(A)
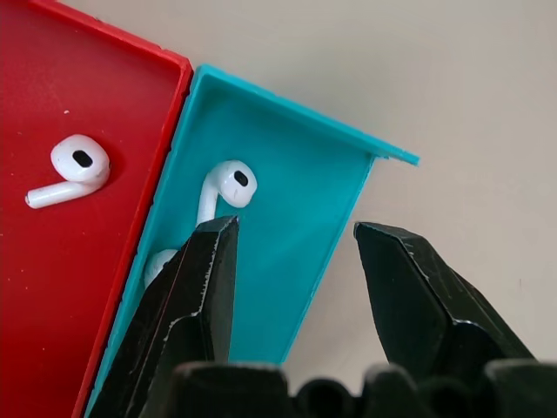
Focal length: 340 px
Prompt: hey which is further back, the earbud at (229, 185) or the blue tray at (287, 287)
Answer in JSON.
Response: {"estimate": "blue tray"}

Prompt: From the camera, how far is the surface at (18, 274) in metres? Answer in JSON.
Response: {"estimate_m": 0.122}

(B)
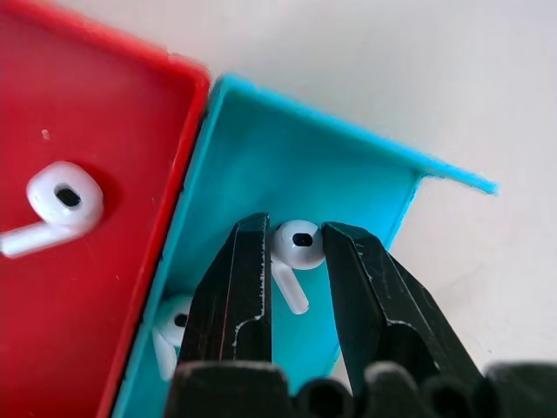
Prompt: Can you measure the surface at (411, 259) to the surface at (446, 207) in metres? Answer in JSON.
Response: {"estimate_m": 0.022}

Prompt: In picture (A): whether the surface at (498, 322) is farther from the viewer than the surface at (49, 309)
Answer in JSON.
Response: {"estimate": false}

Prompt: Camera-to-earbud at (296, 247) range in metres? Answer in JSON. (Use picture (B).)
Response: {"estimate_m": 0.098}

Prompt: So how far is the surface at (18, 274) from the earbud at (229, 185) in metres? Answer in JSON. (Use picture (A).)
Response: {"estimate_m": 0.083}

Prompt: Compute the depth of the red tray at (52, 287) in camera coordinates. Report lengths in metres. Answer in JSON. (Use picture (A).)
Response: {"estimate_m": 0.125}

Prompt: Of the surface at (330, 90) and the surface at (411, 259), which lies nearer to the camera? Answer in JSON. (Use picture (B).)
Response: {"estimate": "surface at (330, 90)"}

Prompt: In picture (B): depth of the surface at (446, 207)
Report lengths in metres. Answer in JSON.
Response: {"estimate_m": 0.119}

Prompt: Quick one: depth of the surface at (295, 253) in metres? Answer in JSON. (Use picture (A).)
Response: {"estimate_m": 0.138}

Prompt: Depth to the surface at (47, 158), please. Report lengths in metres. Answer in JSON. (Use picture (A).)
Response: {"estimate_m": 0.114}

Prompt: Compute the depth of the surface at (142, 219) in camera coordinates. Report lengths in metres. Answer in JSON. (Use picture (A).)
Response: {"estimate_m": 0.120}

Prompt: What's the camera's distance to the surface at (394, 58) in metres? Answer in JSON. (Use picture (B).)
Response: {"estimate_m": 0.103}

